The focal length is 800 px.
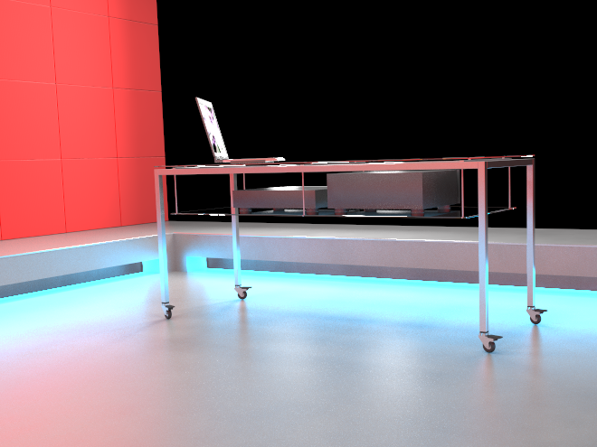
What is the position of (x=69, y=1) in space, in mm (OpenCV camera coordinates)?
(-1540, -1496, 5544)

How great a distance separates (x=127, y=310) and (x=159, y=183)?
2.31 ft

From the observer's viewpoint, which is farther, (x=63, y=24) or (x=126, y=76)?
(x=126, y=76)

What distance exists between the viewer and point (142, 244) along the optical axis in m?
5.02

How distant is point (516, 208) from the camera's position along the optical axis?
15.6 ft

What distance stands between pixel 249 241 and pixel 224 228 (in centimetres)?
64

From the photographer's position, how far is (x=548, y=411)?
2.13 m

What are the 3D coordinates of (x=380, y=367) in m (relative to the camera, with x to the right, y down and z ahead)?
(0.27, 0.48, 2.65)

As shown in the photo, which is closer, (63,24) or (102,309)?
(102,309)

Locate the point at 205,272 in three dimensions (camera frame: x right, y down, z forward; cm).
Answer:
(-59, 31, 516)

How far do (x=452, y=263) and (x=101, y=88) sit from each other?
2.97 metres

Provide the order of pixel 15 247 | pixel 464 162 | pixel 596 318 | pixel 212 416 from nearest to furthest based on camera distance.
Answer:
pixel 212 416 < pixel 464 162 < pixel 596 318 < pixel 15 247

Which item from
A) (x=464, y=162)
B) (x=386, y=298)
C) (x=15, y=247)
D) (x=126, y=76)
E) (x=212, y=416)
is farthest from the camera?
(x=126, y=76)

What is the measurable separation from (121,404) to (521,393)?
3.85ft

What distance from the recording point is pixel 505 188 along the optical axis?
479cm

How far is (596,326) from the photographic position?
314 centimetres

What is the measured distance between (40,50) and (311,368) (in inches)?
140

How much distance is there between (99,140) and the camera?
5.78 metres

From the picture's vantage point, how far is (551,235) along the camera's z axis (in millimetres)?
4286

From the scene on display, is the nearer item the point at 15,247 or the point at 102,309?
the point at 102,309

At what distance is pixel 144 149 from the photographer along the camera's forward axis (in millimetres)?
6133

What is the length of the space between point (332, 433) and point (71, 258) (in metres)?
2.90

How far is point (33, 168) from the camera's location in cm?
532
